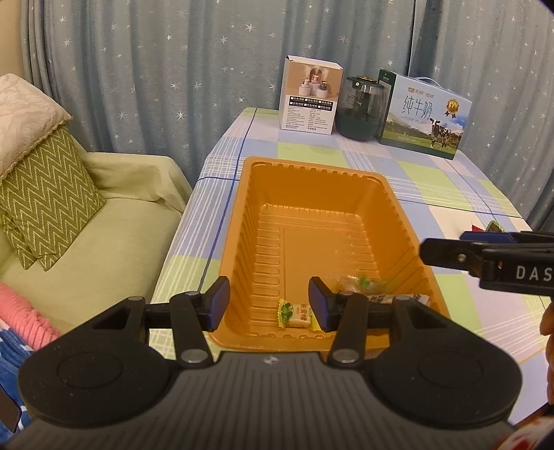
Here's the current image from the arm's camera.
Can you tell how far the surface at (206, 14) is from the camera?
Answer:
61.2 centimeters.
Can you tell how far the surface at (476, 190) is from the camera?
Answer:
52.0 centimeters.
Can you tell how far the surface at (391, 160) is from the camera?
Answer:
56.8 centimeters.
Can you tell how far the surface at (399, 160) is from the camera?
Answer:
57.6 centimeters.
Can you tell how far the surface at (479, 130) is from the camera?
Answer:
74.8 centimeters.
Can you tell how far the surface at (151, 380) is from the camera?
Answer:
4.7 centimeters.
